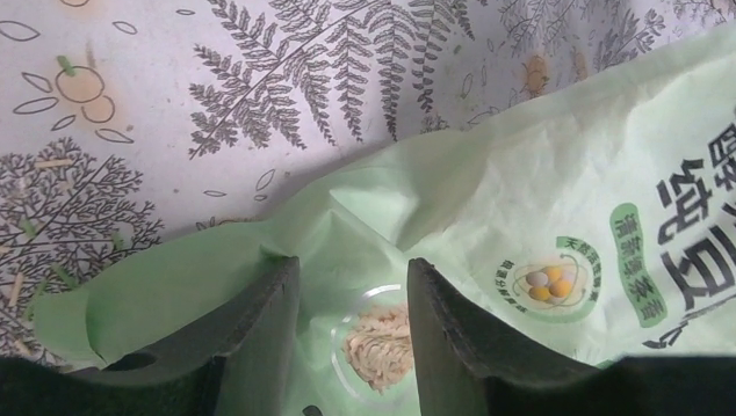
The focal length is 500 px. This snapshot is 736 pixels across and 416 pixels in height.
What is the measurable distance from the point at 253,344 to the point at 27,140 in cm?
8.4

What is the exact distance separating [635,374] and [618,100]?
15.8 centimetres

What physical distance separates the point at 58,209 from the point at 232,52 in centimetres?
6.8

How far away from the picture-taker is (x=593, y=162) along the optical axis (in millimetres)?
171

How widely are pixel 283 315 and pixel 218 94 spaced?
73 millimetres

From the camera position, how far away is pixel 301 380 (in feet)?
0.530

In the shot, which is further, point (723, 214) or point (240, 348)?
point (723, 214)

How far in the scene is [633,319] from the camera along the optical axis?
0.190 m

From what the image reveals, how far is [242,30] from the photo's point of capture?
0.514ft

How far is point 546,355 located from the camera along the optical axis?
0.257 ft

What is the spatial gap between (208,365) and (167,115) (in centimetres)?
9.7

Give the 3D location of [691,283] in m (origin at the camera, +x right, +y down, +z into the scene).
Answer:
(0.123, 0.029, 0.191)

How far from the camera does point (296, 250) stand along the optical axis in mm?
155

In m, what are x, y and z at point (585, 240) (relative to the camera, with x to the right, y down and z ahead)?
(0.076, 0.011, 0.176)

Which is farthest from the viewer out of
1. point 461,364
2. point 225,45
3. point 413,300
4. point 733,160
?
point 733,160

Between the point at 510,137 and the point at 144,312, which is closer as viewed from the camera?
the point at 144,312

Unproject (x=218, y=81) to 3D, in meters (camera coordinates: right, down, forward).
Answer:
(-0.046, -0.039, 0.153)

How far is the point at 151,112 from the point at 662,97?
0.165 metres

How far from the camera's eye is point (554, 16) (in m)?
0.266

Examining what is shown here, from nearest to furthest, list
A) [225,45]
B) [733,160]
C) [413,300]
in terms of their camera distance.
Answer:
[413,300]
[225,45]
[733,160]

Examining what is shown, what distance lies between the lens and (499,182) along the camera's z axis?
0.170 meters

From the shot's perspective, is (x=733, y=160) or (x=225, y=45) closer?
(x=225, y=45)

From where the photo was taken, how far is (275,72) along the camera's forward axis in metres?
0.165
